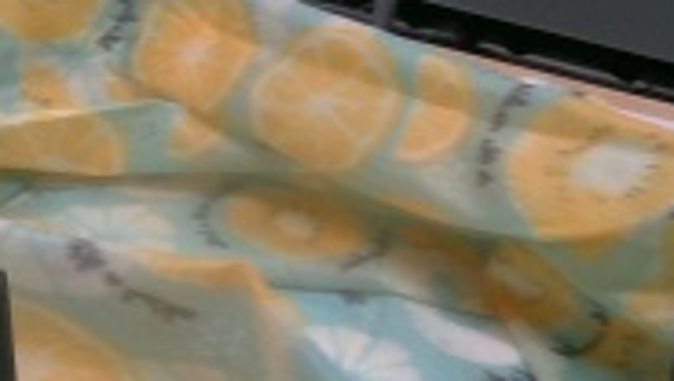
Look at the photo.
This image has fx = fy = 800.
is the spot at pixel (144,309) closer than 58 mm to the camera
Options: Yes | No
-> No
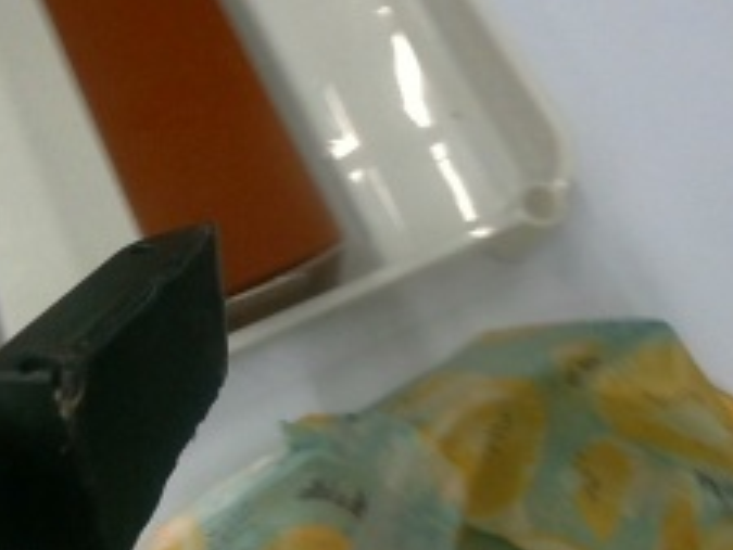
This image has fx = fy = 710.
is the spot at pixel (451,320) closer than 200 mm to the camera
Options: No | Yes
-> No
